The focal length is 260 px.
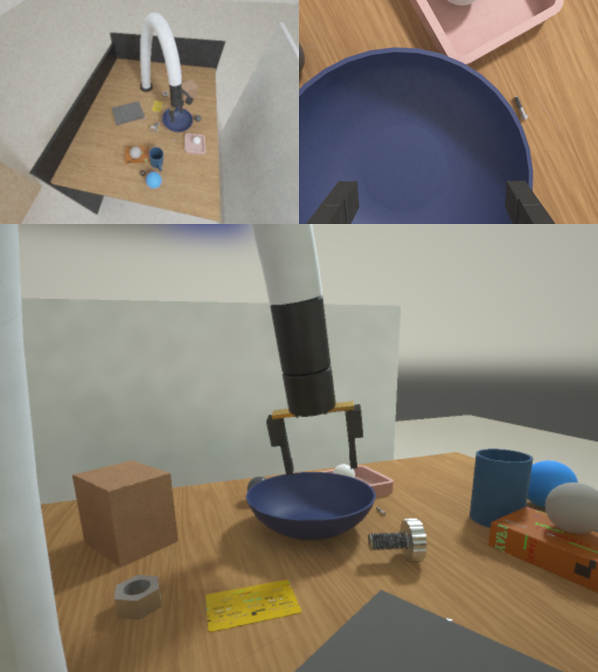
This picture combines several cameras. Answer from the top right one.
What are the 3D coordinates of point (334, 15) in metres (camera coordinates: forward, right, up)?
(0.203, -0.092, 0.078)

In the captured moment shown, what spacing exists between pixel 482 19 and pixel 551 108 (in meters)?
0.100

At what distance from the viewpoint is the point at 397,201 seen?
0.208 metres

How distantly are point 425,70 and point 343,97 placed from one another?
0.204ft

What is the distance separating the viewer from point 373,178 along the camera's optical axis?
0.204 metres

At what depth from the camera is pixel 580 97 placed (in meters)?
0.239

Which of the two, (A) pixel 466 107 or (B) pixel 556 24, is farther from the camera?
(B) pixel 556 24

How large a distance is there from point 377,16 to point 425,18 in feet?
0.141

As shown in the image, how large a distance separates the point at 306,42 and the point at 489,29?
15.0cm

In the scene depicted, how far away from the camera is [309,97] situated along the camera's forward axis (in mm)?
161

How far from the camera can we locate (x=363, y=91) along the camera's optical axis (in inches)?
7.36

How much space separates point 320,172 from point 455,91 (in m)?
0.117

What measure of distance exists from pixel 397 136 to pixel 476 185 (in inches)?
2.98

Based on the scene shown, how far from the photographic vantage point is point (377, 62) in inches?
6.69

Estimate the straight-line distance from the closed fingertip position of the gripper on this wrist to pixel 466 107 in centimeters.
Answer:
8.3

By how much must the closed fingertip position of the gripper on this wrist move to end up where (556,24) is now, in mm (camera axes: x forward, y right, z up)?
(101, 105, 121)

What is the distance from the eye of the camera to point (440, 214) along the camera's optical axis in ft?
0.694

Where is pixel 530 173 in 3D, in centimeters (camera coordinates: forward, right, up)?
(17.7, 5.6, -4.2)

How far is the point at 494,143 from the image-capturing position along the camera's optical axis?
0.198 metres

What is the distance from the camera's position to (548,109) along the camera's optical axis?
234mm

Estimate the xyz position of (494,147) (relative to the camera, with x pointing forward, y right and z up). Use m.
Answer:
(0.199, 0.036, -0.027)
